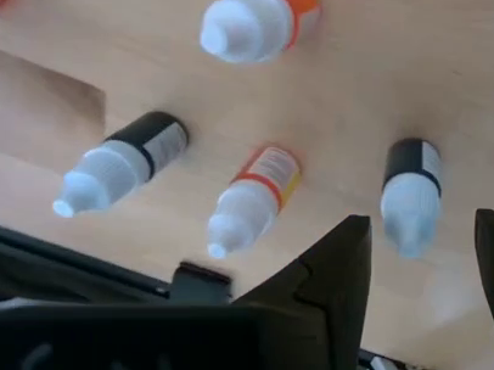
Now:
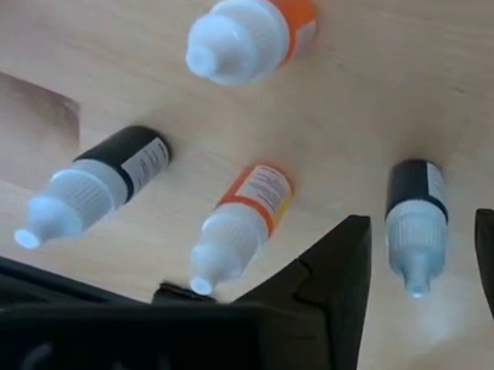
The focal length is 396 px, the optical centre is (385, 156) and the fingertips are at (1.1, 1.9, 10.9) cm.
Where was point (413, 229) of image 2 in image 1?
[405, 198]
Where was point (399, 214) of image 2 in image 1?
[394, 186]
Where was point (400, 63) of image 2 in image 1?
[398, 48]
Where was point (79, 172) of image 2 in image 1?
[107, 151]
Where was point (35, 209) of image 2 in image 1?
[70, 182]
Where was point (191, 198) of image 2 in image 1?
[207, 179]
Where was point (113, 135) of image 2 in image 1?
[136, 120]
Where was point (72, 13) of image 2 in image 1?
[96, 7]
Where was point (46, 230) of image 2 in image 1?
[80, 201]
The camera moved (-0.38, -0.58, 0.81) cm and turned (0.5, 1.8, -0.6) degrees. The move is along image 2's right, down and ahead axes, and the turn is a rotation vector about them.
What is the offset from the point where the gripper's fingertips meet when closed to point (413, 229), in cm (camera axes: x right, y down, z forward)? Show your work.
Same point in image 1: (405, 198)
Lens distortion: small
With the camera's turn undone = (405, 198) rotated by (-0.5, -1.8, 0.6) degrees = (392, 202)
Disparity in y = 202 − 229 = -27 px
Pixels from centre = 202 − 156 = 46 px
Depth = (focal length × move down − pixels from centre × move ahead) ÷ disparity = (396 × (-0.58) − 46 × 0.81) ÷ (-27) = (-229.68 − 37.26) ÷ (-27) = -266.94 ÷ (-27) = 9.9 cm
Right of the camera = (x − centre x) × depth ÷ focal length = (413 − 385) × 9.9 ÷ 396 = 0.7 cm
Down from the camera = (y − centre y) × depth ÷ focal length = (229 − 156) × 9.9 ÷ 396 = 1.8 cm
From the fingertips = (right, down, depth) − fingertips = (0.7, 1.8, 9.9) − (1.1, 1.9, 10.9) = (-0.4, -0.1, -1.0) cm
Between the fingers? yes
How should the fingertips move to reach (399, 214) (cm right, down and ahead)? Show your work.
Same point in image 1: (394, 186)
Lens distortion: small
With the camera's turn undone = (394, 186) rotated by (-0.5, -1.8, 0.6) degrees = (381, 189)
Disparity in y = 189 − 214 = -25 px
Pixels from centre = 189 − 156 = 33 px
Depth = (focal length × move down − pixels from centre × move ahead) ÷ disparity = (396 × (-0.58) − 33 × 0.81) ÷ (-25) = (-229.68 − 26.73) ÷ (-25) = -256.41 ÷ (-25) = 10.3 cm
Right of the camera = (x − centre x) × depth ÷ focal length = (399 − 385) × 10.3 ÷ 396 = 0.4 cm
Down from the camera = (y − centre y) × depth ÷ focal length = (214 − 156) × 10.3 ÷ 396 = 1.5 cm
From the fingertips = (right, down, depth) − fingertips = (0.4, 1.5, 10.3) − (1.1, 1.9, 10.9) = (-0.7, -0.4, -0.6) cm
Between the fingers? yes
